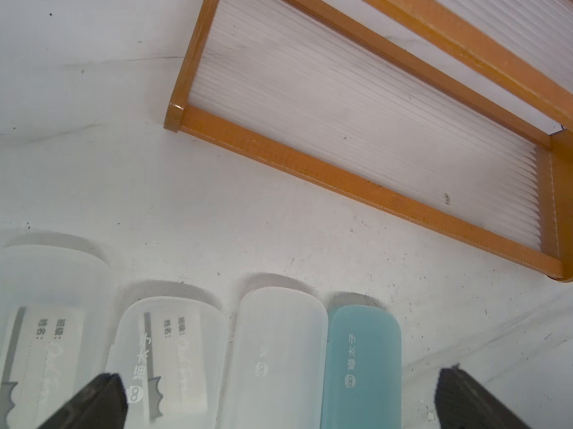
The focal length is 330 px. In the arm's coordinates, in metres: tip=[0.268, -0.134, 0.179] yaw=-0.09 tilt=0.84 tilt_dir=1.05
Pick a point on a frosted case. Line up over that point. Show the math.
Frosted case: pixel (269, 426)
Spot straight below the gripper: (172, 332)
Offset right in the picture ≈ 0.077 m
Offset up in the picture ≈ -0.065 m
Picture right, in the arm's axes = (cos(yaw), sin(yaw)) = (cos(-0.09), sin(-0.09)) = (0.996, -0.090)
Picture up, in the arm's axes = (-sin(yaw), cos(yaw)) = (0.090, 0.996)
Move = offset right * picture right + offset up * picture up = 0.077 * (0.996, -0.090) + (-0.065) * (0.090, 0.996) = (0.071, -0.072) m
New position = tip + move = (0.268, -0.134) + (0.071, -0.072) = (0.339, -0.206) m
Distance to move = sqrt(0.071^2 + (-0.072)^2) = 0.101 m
Lined up to begin with (within 0.02 m)? 0.101 >= 0.02, so no
